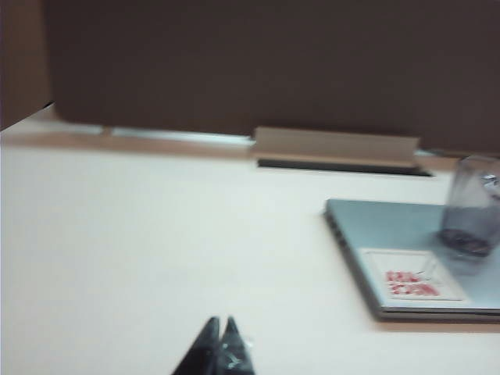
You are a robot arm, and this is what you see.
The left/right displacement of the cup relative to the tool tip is 25.9 cm right.
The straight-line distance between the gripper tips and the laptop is 43.1 cm.
